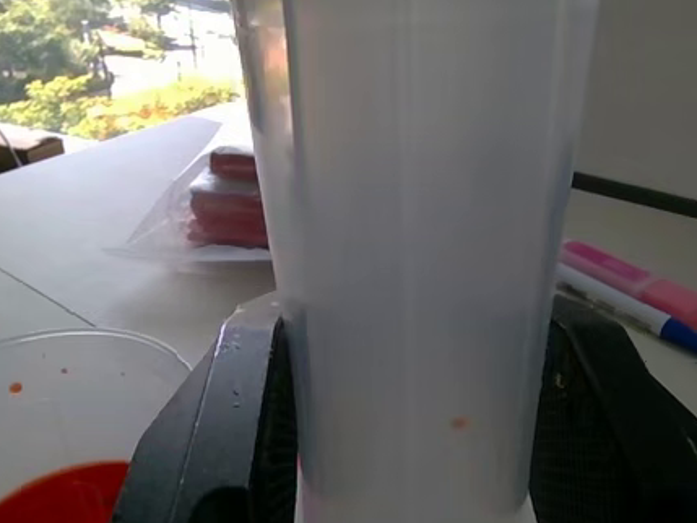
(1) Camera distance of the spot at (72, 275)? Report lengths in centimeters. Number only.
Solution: 47
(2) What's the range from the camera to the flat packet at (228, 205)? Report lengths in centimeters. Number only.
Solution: 46
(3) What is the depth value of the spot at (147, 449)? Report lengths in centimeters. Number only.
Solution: 6
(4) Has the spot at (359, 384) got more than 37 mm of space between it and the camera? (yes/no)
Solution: yes
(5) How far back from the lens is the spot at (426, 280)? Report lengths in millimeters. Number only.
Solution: 70
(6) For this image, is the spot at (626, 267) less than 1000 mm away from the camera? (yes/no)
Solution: yes
